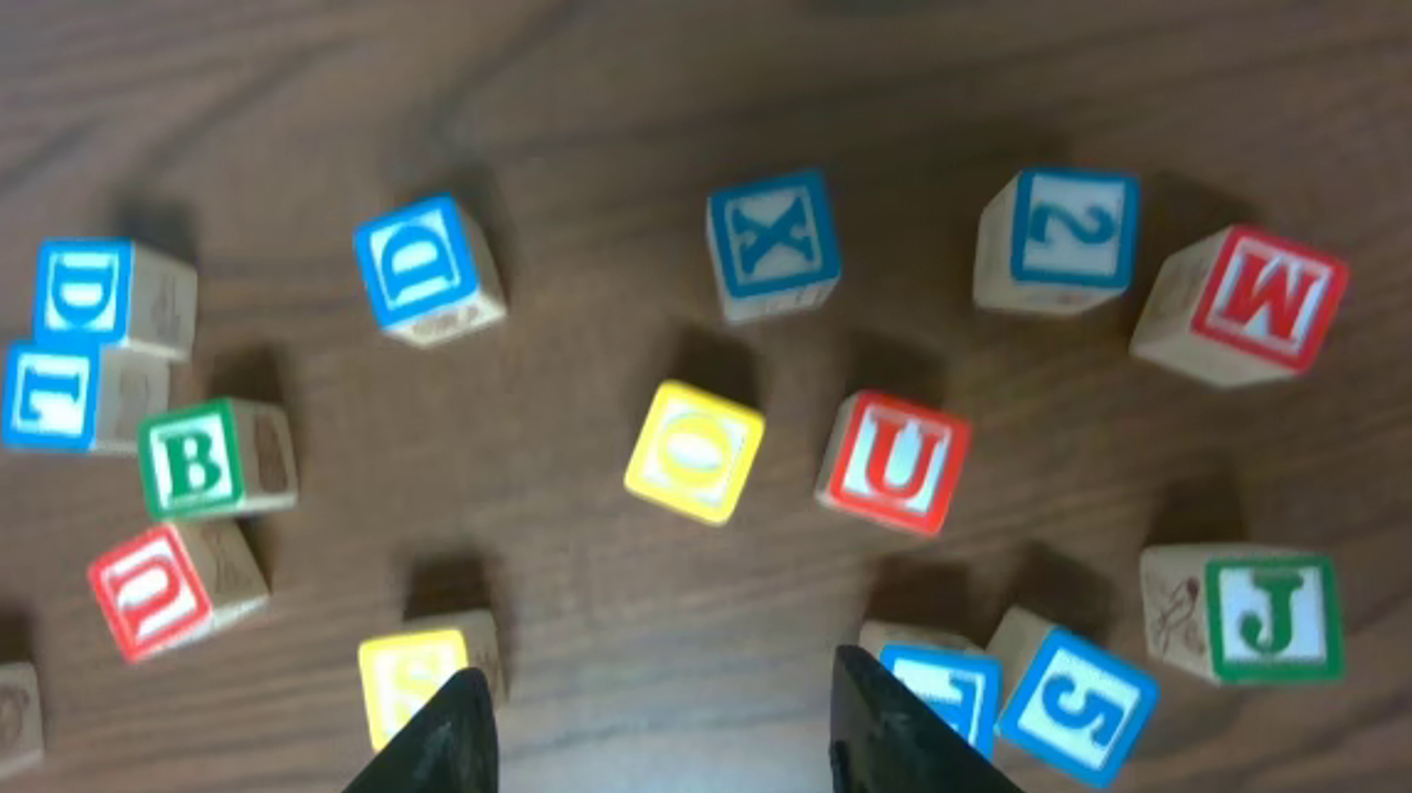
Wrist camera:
Q1. how wide is the red-edged block seen at (898, 444), more than 60 mm? Answer yes or no.
A1. no

